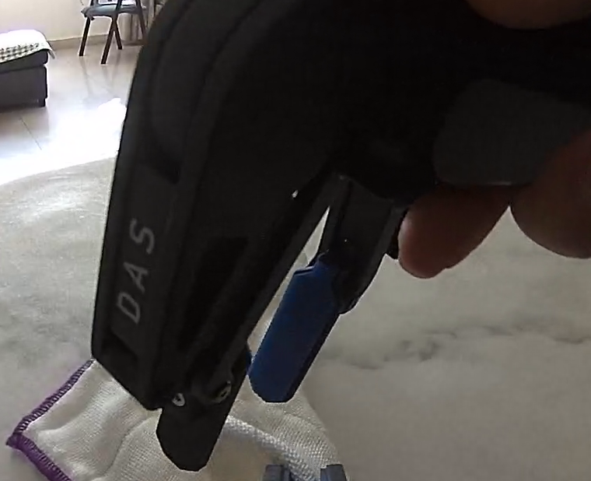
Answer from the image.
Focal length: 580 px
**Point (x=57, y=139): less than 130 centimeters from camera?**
No.

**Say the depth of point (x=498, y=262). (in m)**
0.374 meters.

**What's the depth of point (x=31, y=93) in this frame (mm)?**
2918 millimeters.

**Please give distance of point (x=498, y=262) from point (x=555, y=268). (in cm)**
4.5 centimeters.

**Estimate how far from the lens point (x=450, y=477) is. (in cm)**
21.2 centimeters.

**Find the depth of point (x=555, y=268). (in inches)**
14.8 inches.

